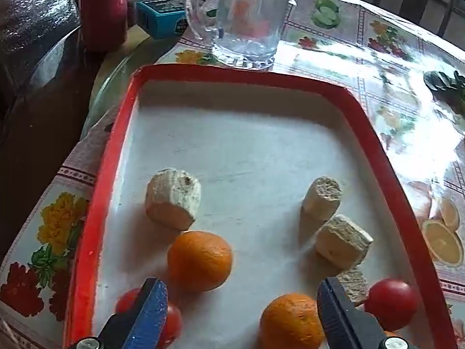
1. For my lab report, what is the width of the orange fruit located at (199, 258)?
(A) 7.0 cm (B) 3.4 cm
B
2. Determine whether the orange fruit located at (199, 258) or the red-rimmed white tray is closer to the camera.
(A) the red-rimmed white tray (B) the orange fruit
B
